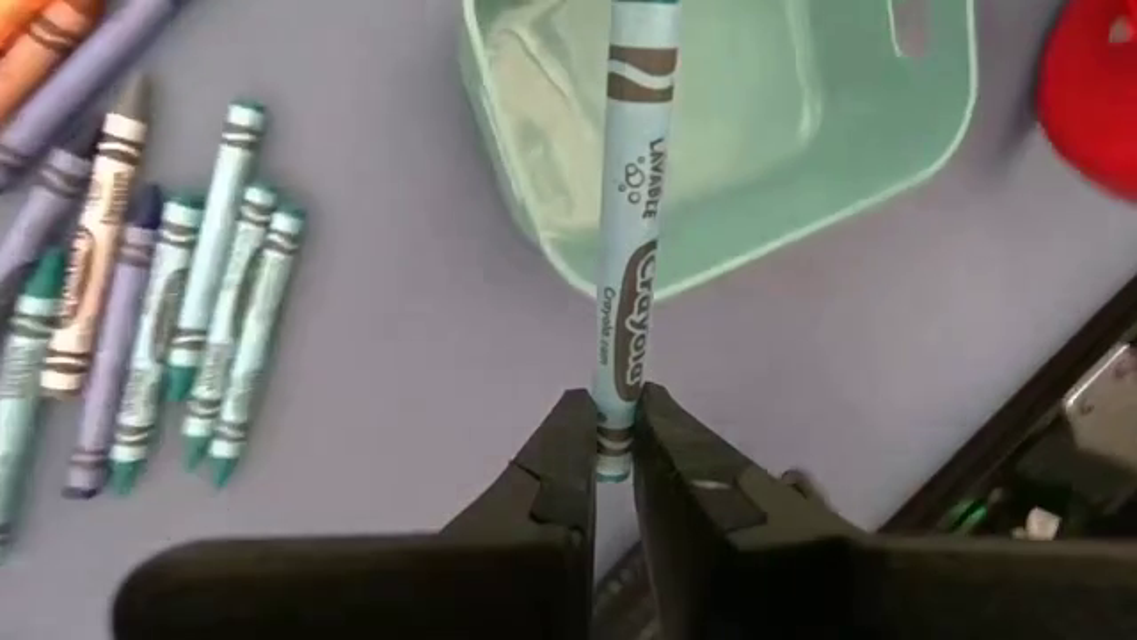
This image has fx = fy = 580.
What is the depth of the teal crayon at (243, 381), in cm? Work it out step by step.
Actual size ≈ 9.1 cm
Edge pixels: (216, 484), (291, 207)
Size in pixels = √((291 − 216)² + (484 − 207)²) = 287 px
Depth = focal length × actual size / size in pixels = 580 × 9.1 / 287 = 18.4 cm
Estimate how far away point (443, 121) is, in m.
0.186
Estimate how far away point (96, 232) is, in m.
0.156
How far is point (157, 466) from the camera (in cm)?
17.6
